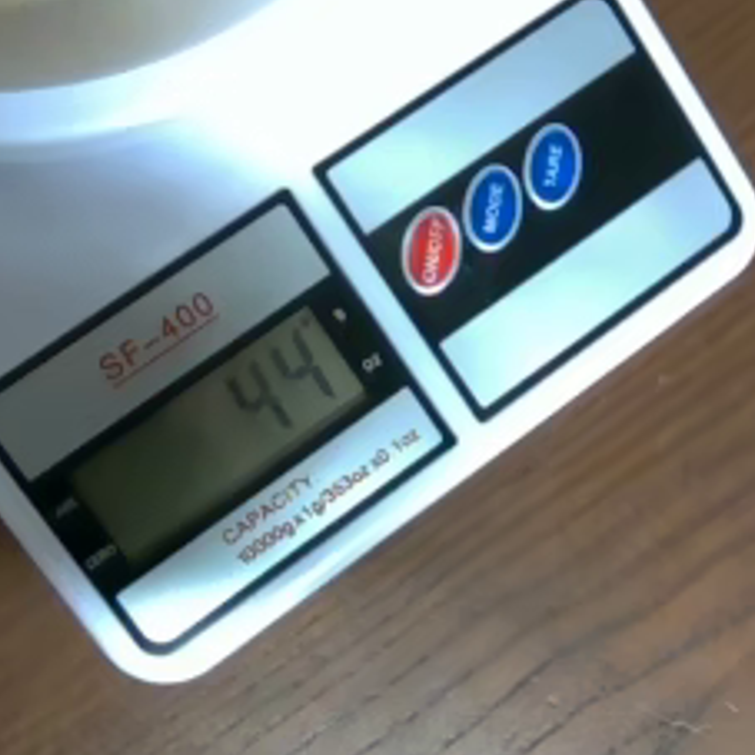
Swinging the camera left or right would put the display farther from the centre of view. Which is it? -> right
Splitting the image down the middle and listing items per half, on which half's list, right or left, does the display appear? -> left
